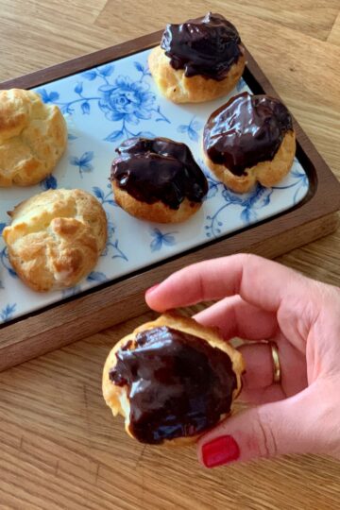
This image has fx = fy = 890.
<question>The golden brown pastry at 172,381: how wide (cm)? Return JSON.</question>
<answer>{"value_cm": 5.8}</answer>
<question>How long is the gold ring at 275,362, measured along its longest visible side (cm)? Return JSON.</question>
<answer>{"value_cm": 1.9}</answer>
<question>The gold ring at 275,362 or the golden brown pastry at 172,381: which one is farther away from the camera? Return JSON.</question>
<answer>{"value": "gold ring"}</answer>
